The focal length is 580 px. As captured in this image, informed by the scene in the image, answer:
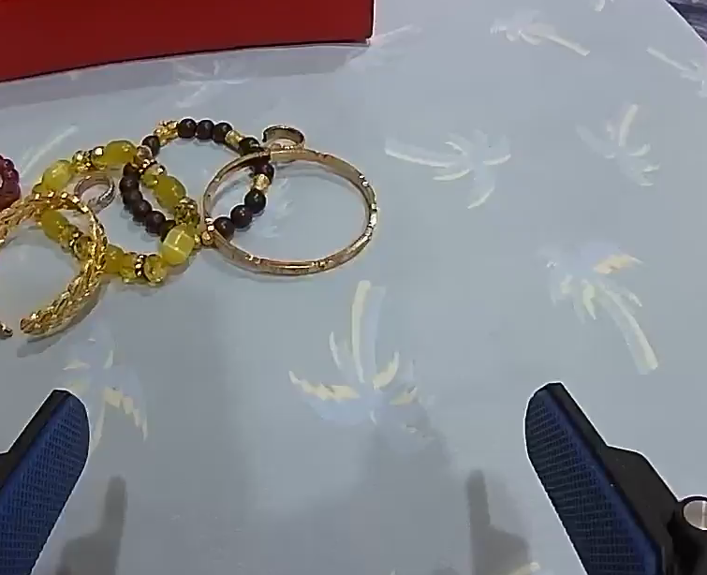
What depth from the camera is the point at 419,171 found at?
0.722 feet

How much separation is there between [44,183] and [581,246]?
212 millimetres

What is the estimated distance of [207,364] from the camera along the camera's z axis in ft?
0.566

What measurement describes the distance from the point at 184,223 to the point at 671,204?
19.3 cm

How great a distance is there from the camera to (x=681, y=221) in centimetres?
20.9

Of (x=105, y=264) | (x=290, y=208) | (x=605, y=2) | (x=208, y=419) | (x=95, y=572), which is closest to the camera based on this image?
(x=95, y=572)

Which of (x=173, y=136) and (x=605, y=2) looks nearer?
(x=173, y=136)

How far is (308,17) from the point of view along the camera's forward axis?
0.840 feet

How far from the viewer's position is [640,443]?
0.158 m

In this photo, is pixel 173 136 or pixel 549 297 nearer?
pixel 549 297

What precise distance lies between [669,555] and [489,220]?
15.2 cm

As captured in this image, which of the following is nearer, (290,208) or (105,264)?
(105,264)

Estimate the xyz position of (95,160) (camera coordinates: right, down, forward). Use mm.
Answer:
(-104, -50, 215)

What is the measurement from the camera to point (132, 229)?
203mm

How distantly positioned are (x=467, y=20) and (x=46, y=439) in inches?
11.21

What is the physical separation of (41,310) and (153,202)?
0.207 ft

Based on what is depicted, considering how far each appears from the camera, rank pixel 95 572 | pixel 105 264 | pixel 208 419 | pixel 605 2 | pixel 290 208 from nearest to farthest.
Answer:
pixel 95 572, pixel 208 419, pixel 105 264, pixel 290 208, pixel 605 2

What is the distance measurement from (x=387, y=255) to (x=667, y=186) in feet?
0.420

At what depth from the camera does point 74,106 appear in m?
0.244

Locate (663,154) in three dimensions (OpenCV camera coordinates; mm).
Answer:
(141, -56, 230)

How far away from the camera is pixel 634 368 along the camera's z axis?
0.172 m

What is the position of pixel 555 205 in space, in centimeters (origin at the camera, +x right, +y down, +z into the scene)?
(7.8, -3.0, 21.1)

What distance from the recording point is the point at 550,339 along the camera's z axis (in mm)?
179
